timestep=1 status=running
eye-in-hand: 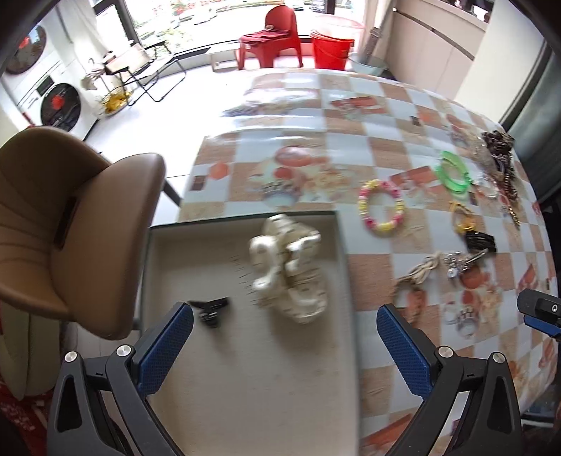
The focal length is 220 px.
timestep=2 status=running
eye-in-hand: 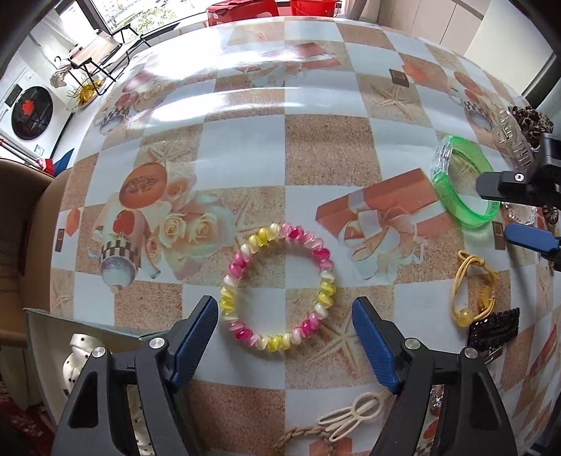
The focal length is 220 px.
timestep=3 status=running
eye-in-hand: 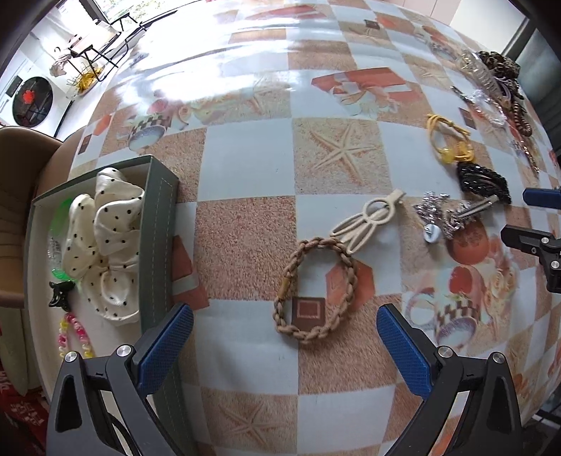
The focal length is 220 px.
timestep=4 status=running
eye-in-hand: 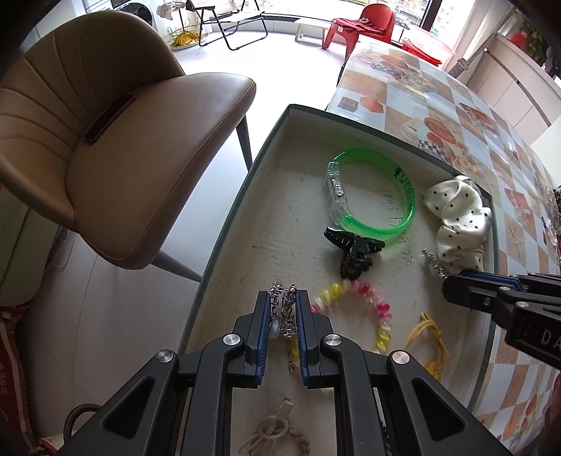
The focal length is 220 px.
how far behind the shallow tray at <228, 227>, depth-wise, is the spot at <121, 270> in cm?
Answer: 56.4 cm
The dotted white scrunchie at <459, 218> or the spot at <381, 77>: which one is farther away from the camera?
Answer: the spot at <381, 77>
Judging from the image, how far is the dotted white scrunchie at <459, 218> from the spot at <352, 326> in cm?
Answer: 10.9 cm
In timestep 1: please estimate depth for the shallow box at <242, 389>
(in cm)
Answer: 17.5 cm
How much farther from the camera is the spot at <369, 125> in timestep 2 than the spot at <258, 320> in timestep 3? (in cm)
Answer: 2.6 cm
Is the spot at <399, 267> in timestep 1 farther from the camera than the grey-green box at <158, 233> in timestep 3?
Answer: yes
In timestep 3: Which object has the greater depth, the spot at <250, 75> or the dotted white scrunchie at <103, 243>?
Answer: the spot at <250, 75>
